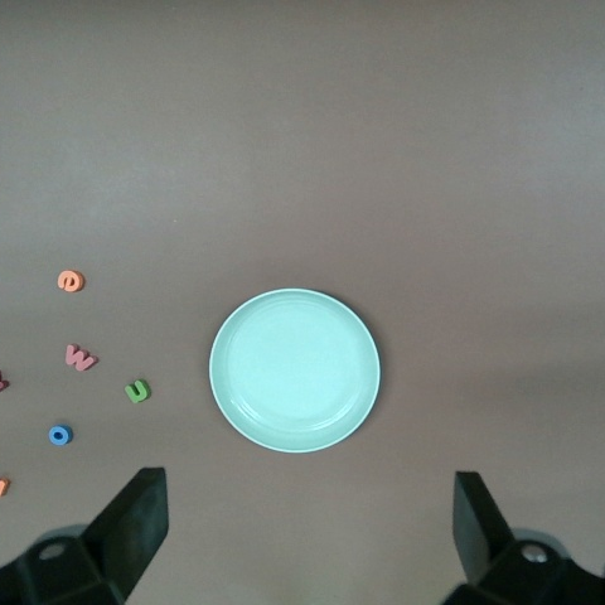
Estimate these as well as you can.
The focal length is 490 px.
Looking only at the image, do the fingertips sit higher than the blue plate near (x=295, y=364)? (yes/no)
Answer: No
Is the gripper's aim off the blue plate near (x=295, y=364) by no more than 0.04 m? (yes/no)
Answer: No
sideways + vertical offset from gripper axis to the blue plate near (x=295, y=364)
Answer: Left by 0.047 m, down by 0.062 m
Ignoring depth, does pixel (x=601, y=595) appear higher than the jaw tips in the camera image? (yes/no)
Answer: No
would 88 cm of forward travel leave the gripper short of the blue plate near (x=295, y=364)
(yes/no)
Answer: No
